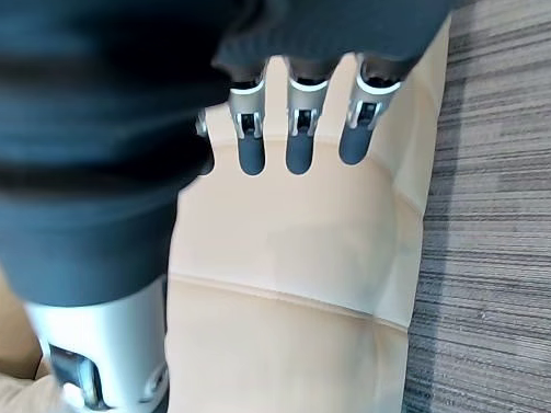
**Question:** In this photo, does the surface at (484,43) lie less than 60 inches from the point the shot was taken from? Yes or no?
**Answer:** Yes.

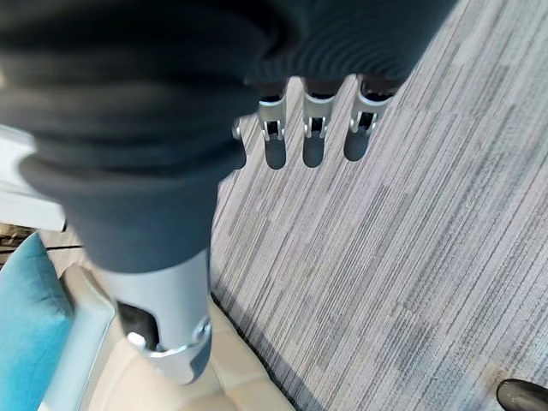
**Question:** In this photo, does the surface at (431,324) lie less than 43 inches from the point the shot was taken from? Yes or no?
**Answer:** Yes.

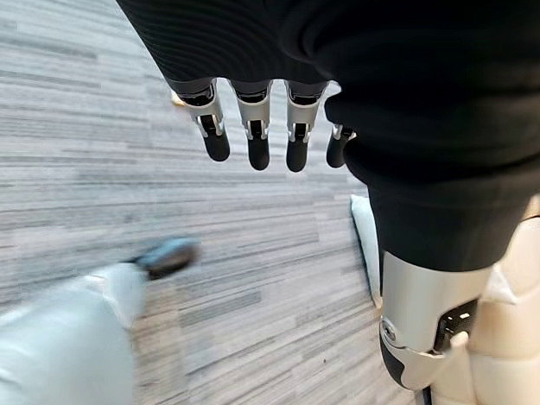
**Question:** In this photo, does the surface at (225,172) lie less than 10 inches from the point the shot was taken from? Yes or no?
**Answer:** No.

